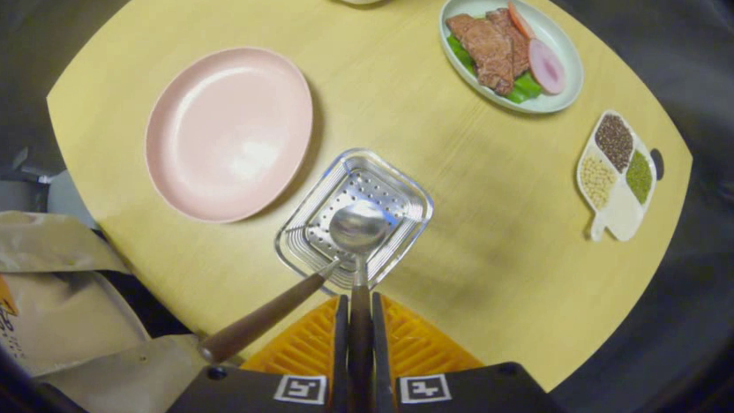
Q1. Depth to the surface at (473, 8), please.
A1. 26.8 cm

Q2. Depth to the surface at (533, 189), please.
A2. 28.2 cm

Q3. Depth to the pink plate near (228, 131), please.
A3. 28.5 cm

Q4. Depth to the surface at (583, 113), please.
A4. 27.8 cm

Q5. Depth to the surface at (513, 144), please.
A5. 28.3 cm

